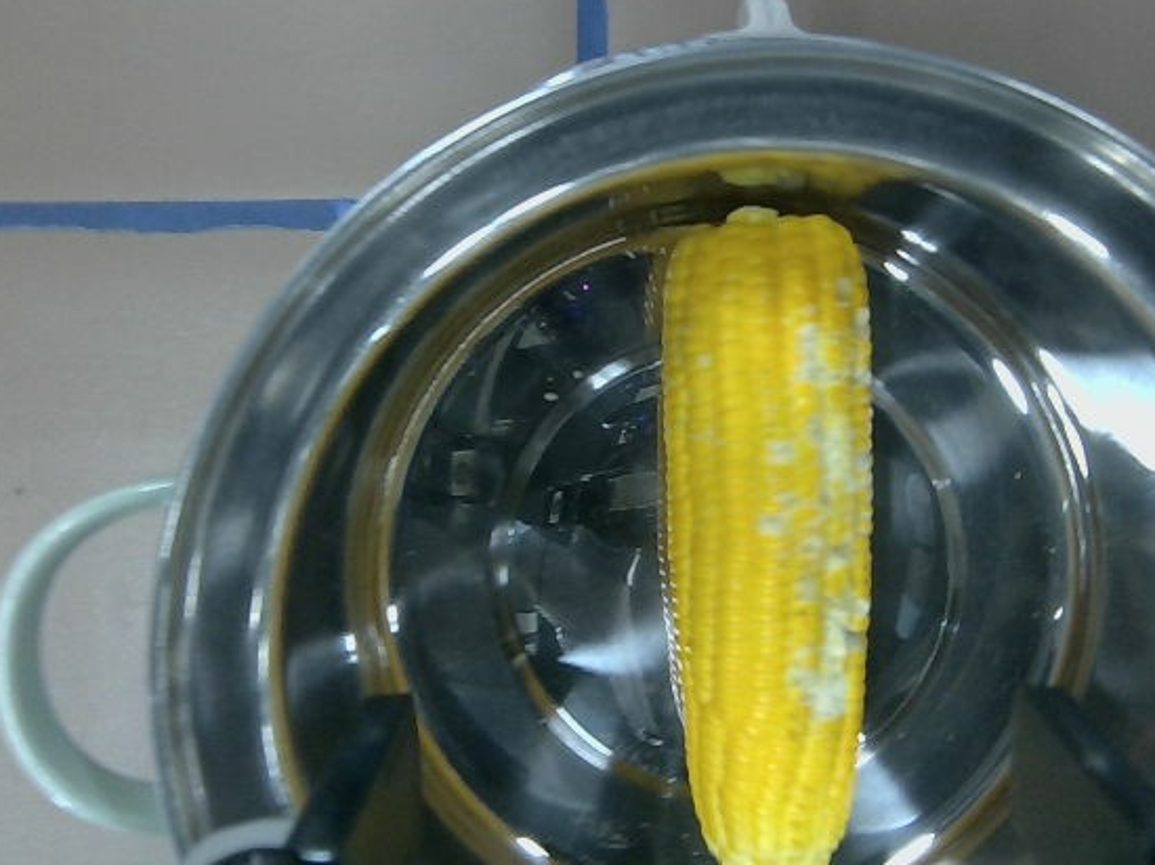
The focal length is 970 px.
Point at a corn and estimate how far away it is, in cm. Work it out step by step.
Pixel: (767, 465)
Opposite edges: (666, 536), (868, 536)
Apparent span = 868 - 666 = 202 px
Real span: about 4.5 cm
Depth = focal length * real span / apparent span = 970 * 4.5 / 202 = 21.6 cm
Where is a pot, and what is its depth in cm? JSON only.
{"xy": [412, 509], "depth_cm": 24.3}
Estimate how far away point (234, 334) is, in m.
0.311
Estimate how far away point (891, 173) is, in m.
0.198
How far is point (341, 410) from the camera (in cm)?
19.0
